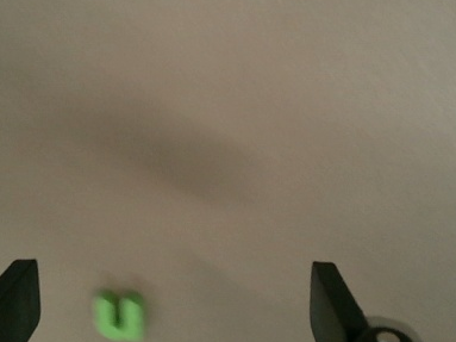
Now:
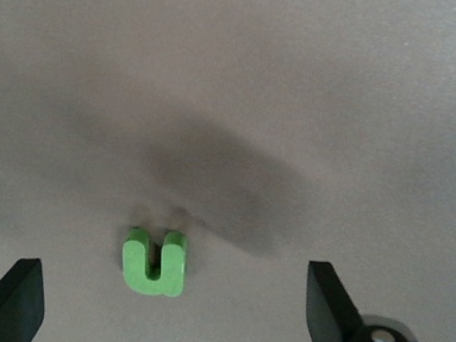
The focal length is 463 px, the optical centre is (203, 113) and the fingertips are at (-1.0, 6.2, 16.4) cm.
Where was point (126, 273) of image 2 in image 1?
[97, 322]
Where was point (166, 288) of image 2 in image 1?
[130, 335]
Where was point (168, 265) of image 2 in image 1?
[130, 317]
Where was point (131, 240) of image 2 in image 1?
[99, 297]
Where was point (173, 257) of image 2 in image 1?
[131, 311]
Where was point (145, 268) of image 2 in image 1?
[112, 320]
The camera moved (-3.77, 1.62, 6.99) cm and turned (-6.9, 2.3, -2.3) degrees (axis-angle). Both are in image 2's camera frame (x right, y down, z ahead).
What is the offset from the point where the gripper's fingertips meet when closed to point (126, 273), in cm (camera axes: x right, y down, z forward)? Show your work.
In image 1: (97, 322)
Lens distortion: small
Without the rotation = (97, 322) rotated by (6.9, -2.3, 2.3) degrees = (75, 255)
Shift in x = 75 - 126 = -51 px
Pixels from centre = 75 - 203 = -128 px
Depth = (focal length × move right - pixels from centre × move ahead) / shift = (463 × (-3.77) - (-128) × 6.99) / (-51) = (-1745.51 - (-894.72)) / (-51) = -850.79 / (-51) = 16.7 cm
Right of the camera = (x - centre x) × depth / focal length = (126 - 203) × 16.7 / 463 = -2.8 cm
Down from the camera = (y - centre y) × depth / focal length = (273 - 113) × 16.7 / 463 = 5.8 cm
Offset = (right, down, depth) - fingertips = (-2.8, 5.8, 16.7) - (-1.0, 6.2, 16.4) = (-1.8, -0.4, 0.3) cm
Would the fingertips close on that exact spot? yes
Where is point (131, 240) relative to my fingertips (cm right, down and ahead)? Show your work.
In image 1: (99, 297)
Lens distortion: small
Without the rotation = (99, 297) rotated by (6.9, -2.3, 2.3) degrees = (78, 232)
Shift in x = 78 - 131 = -53 px
Pixels from centre = 78 - 203 = -125 px
Depth = (focal length × move right - pixels from centre × move ahead) / shift = (463 × (-3.77) - (-125) × 6.99) / (-53) = (-1745.51 - (-873.75)) / (-53) = -871.76 / (-53) = 16.4 cm
Right of the camera = (x - centre x) × depth / focal length = (131 - 203) × 16.4 / 463 = -2.6 cm
Down from the camera = (y - centre y) × depth / focal length = (240 - 113) × 16.4 / 463 = 4.5 cm
Offset = (right, down, depth) - fingertips = (-2.6, 4.5, 16.4) - (-1.0, 6.2, 16.4) = (-1.6, -1.7, 0.0) cm
Would the fingertips close on that exact spot? maybe
